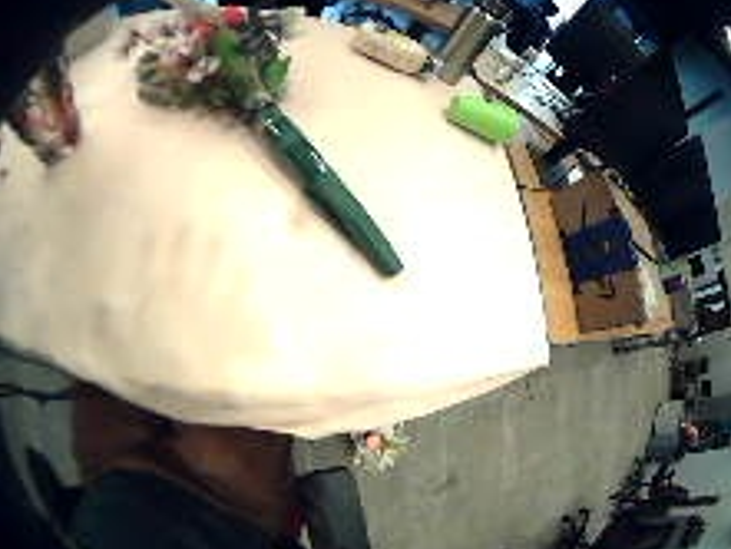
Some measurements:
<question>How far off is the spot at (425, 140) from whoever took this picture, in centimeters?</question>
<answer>37.9 cm</answer>
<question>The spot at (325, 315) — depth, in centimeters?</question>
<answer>24.7 cm</answer>
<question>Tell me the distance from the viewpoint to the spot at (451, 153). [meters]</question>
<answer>0.392 m</answer>
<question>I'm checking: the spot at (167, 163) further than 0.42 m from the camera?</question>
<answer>Nope</answer>
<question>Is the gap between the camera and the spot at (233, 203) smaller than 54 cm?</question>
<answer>Yep</answer>
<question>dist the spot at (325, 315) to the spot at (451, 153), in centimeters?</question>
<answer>33.7 cm</answer>
